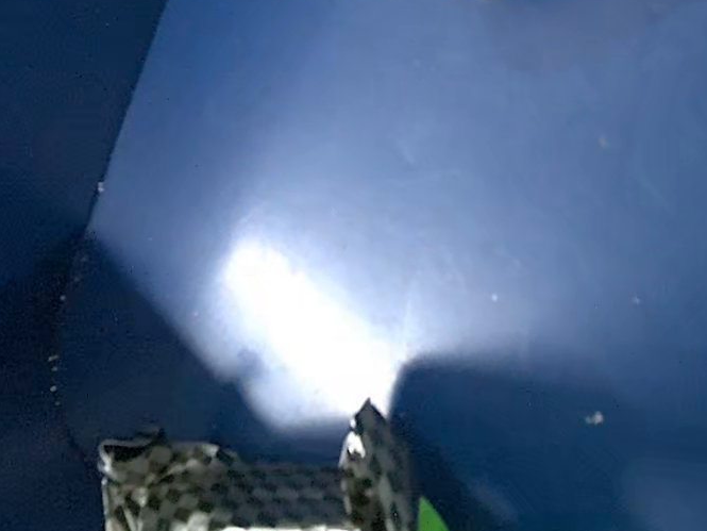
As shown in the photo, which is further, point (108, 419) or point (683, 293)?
point (108, 419)

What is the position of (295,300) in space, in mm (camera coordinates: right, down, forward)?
(-9, 5, 122)

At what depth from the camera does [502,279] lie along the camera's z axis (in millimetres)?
105

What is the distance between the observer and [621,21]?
0.294 ft

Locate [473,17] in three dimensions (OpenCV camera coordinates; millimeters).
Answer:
(17, -33, 98)

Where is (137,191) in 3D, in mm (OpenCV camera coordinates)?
(-39, -13, 133)

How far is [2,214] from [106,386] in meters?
0.04

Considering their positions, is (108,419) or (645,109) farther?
(108,419)

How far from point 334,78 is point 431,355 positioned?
0.04 metres

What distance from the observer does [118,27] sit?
0.377 feet

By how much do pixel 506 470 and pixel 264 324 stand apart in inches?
1.81

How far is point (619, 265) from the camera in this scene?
9.6 centimetres

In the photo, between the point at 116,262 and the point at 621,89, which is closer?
the point at 621,89

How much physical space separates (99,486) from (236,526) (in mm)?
51

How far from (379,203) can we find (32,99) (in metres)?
0.05

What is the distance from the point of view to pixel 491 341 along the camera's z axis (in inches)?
4.23

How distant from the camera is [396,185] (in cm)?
10.9

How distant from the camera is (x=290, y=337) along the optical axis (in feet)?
0.41

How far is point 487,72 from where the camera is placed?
99 mm

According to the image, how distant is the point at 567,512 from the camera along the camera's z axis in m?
0.11

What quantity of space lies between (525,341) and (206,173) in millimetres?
60
